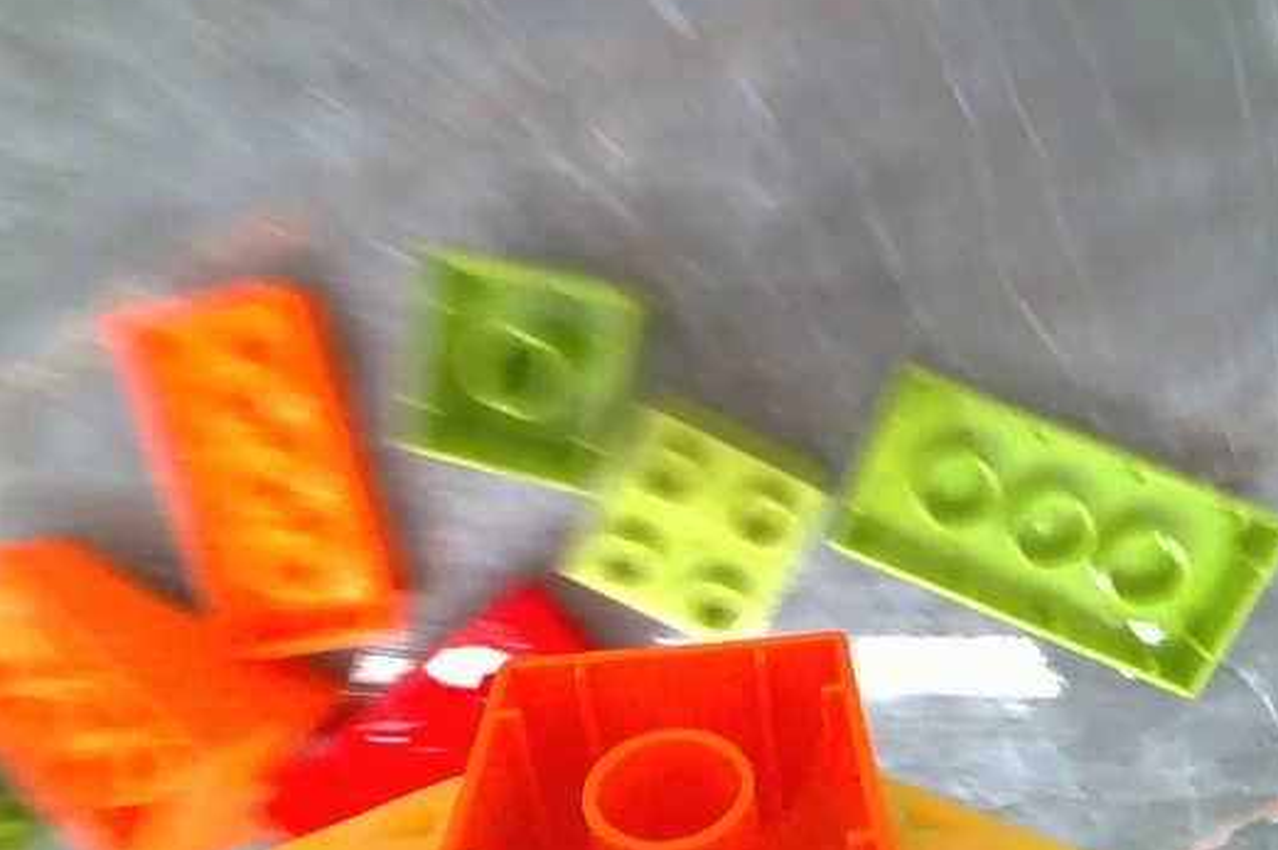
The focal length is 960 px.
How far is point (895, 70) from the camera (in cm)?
14.9
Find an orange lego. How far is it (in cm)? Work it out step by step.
Position in the image: (229, 372)
Opposite edges: (203, 296), (321, 650)
Size in the image = √((321 - 203)² + (650 - 296)²) = 373 px
True size ≈ 6.6 cm
Distance from the camera = focal length · true size / size in the image = 960 · 6.6 / 373 = 17.0 cm
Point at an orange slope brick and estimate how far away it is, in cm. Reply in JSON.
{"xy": [109, 698], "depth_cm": 16.8}
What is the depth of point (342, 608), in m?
0.175
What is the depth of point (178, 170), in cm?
17.0
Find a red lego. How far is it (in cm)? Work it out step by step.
Position in the image: (404, 743)
Opposite edges: (290, 834), (565, 616)
Size in the image = √((565 - 290)² + (834 - 616)²) = 351 px
True size ≈ 6.5 cm
Distance from the camera = focal length · true size / size in the image = 960 · 6.5 / 351 = 17.8 cm
